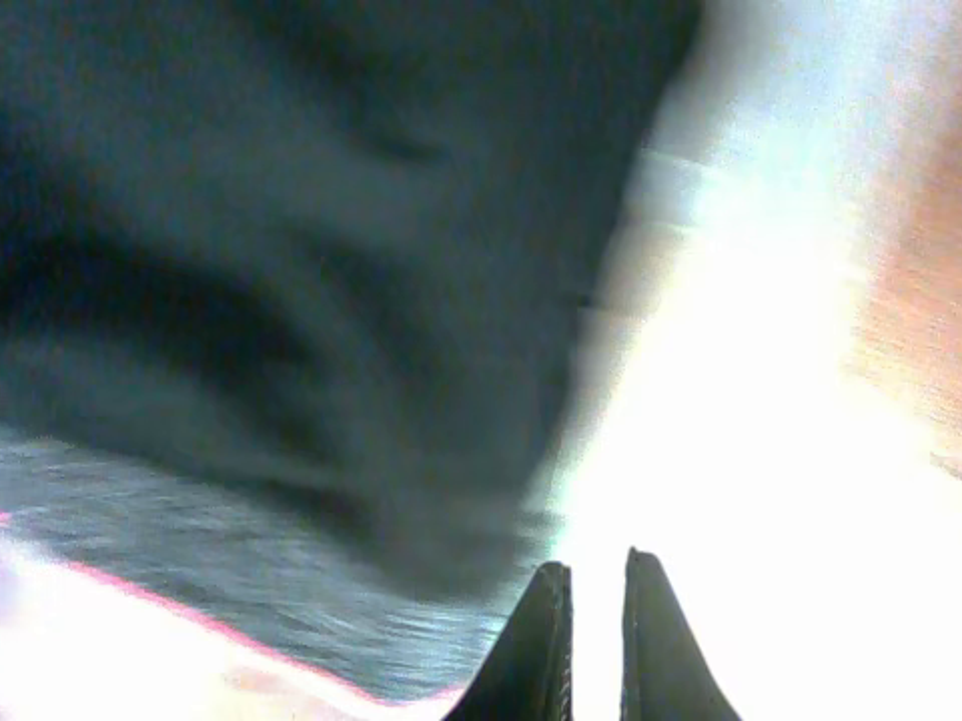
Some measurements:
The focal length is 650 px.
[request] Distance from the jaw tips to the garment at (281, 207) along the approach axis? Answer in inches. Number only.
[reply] 6.6
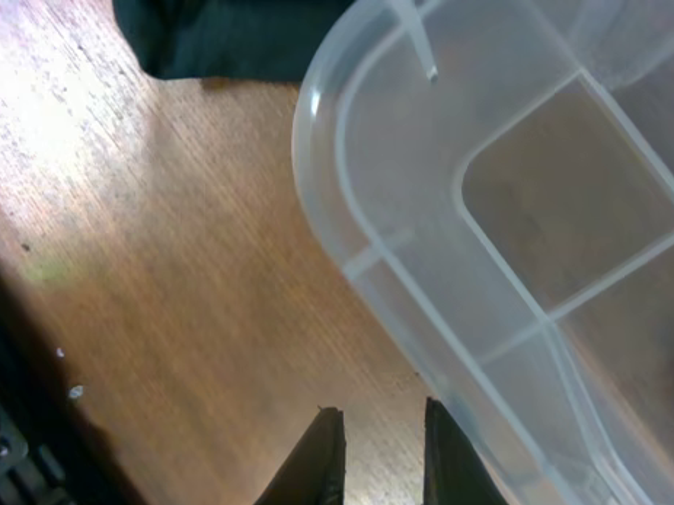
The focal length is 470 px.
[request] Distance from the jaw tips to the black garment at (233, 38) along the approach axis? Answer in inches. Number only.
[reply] 5.8
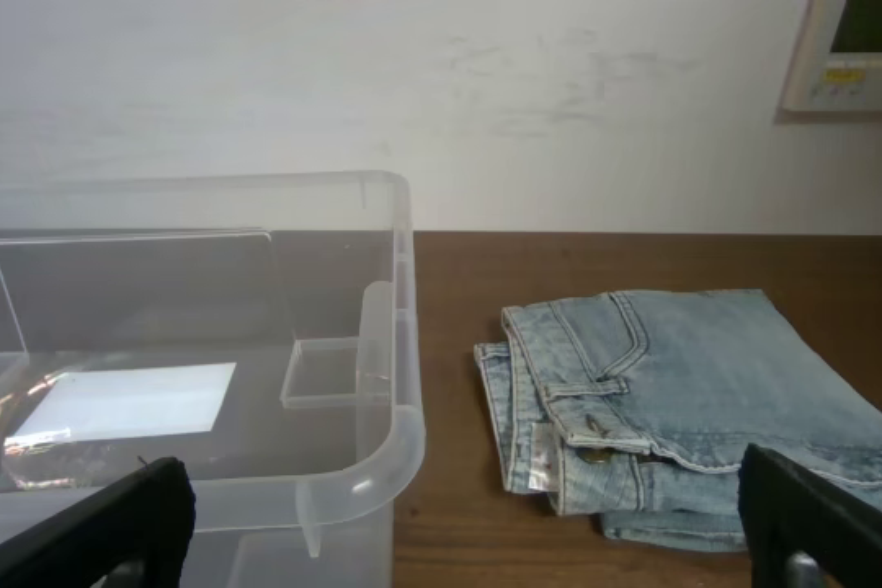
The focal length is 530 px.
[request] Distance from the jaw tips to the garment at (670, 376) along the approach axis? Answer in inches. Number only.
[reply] 8.2
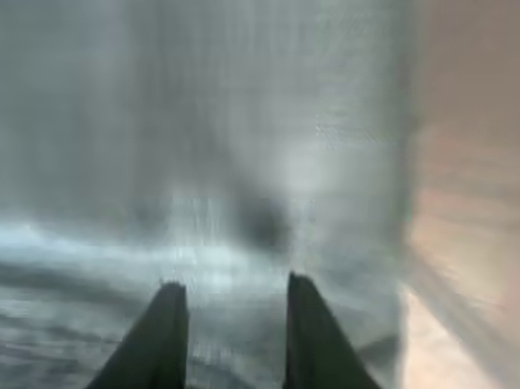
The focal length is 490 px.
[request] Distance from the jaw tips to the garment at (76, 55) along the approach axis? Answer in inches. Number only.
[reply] 3.1
